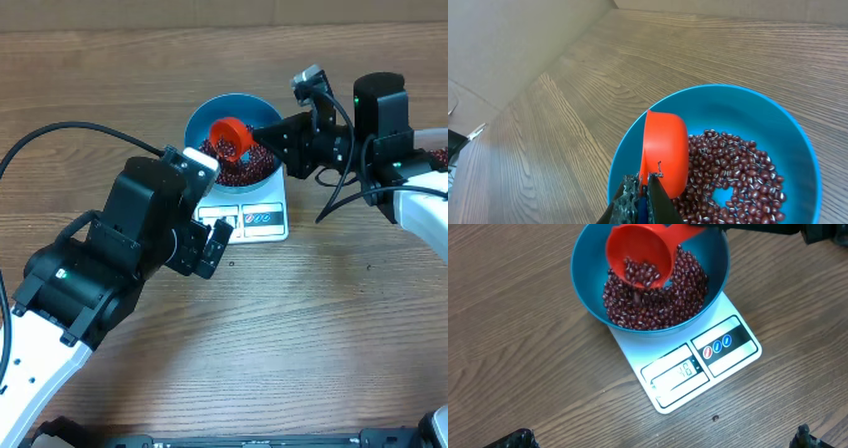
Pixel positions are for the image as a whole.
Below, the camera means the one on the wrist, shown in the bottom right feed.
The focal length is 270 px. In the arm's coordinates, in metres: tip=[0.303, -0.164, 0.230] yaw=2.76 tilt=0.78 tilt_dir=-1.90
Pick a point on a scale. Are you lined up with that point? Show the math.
Scale: pixel (638, 356)
Going straight down, the gripper lands at: (674, 441)
Gap right in the picture ≈ -0.044 m
Gap up in the picture ≈ 0.100 m
Picture right, in the arm's axes = (cos(yaw), sin(yaw)) = (cos(2.76), sin(2.76)) = (-0.928, 0.372)
Picture up, in the arm's axes = (-sin(yaw), cos(yaw)) = (-0.372, -0.928)
Move = gap right · picture right + gap up · picture up = -0.044 · (-0.928, 0.372) + 0.100 · (-0.372, -0.928) = (0.004, -0.109) m
Goal = tip + move = (0.303, -0.164) + (0.004, -0.109) = (0.307, -0.273) m
Distance to move = √(0.004² + (-0.109)²) = 0.109 m
Lined up (within 0.02 m)? 0.109 ≥ 0.02, so no
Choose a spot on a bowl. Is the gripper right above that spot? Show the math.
Bowl: pixel (588, 253)
Going straight down, the gripper lands at: (674, 441)
Gap right in the picture ≈ -0.097 m
Gap up in the picture ≈ 0.201 m
Picture right, in the arm's axes = (cos(yaw), sin(yaw)) = (cos(2.76), sin(2.76)) = (-0.928, 0.372)
Picture up, in the arm's axes = (-sin(yaw), cos(yaw)) = (-0.372, -0.928)
Move = gap right · picture right + gap up · picture up = -0.097 · (-0.928, 0.372) + 0.201 · (-0.372, -0.928) = (0.015, -0.223) m
Goal = tip + move = (0.303, -0.164) + (0.015, -0.223) = (0.318, -0.387) m
Distance to move = √(0.015² + (-0.223)²) = 0.224 m
Lined up (within 0.02 m)? 0.224 ≥ 0.02, so no
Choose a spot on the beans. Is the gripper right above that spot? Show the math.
Beans: pixel (677, 300)
Going straight down, the gripper lands at: (674, 441)
Gap right in the picture ≈ 0.004 m
Gap up in the picture ≈ 0.158 m
Picture right, in the arm's axes = (cos(yaw), sin(yaw)) = (cos(2.76), sin(2.76)) = (-0.928, 0.372)
Picture up, in the arm's axes = (-sin(yaw), cos(yaw)) = (-0.372, -0.928)
Move = gap right · picture right + gap up · picture up = 0.004 · (-0.928, 0.372) + 0.158 · (-0.372, -0.928) = (-0.062, -0.145) m
Goal = tip + move = (0.303, -0.164) + (-0.062, -0.145) = (0.241, -0.309) m
Distance to move = √((-0.062)² + (-0.145)²) = 0.158 m
Lined up (within 0.02 m)? 0.158 ≥ 0.02, so no
